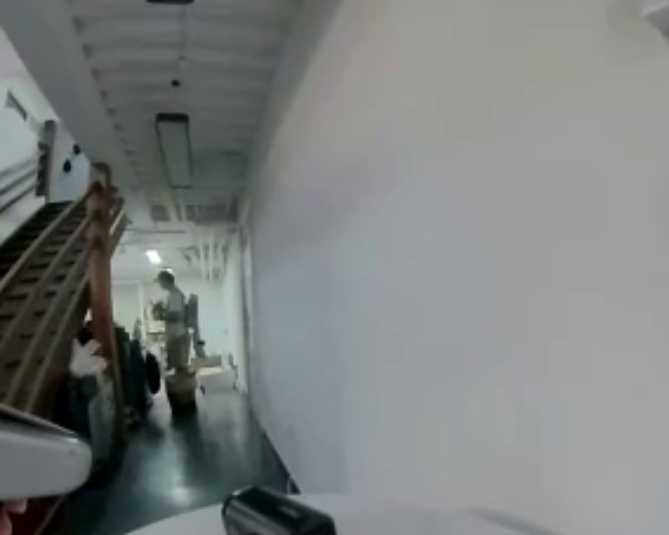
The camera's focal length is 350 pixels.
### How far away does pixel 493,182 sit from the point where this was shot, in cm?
51.3 cm

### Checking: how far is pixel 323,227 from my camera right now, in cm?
126.4 cm

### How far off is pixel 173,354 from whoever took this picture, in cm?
349.3 cm

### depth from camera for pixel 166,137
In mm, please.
2401 mm

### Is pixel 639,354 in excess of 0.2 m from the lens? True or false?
True

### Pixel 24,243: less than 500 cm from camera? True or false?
True

